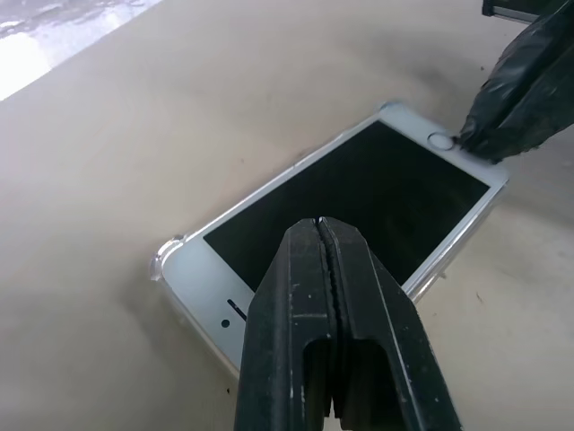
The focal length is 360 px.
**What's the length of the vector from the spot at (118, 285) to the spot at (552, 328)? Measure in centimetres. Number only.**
13.4

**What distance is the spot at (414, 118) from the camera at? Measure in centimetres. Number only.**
15.2

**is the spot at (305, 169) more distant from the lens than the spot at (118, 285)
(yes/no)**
yes

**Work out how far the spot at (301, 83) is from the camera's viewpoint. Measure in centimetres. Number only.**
16.7

